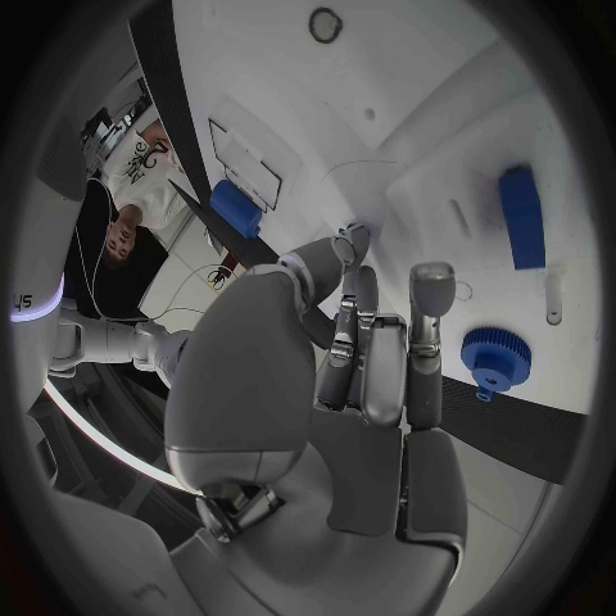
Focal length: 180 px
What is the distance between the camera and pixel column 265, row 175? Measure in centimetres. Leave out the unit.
10.2
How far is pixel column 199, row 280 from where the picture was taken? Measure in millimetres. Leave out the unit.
1294
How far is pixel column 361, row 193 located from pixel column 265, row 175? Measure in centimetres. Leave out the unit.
6.4
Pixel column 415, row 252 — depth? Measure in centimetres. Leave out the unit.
9.3
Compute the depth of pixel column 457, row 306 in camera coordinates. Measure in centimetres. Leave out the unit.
9.5
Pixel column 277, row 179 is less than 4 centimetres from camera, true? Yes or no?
No.
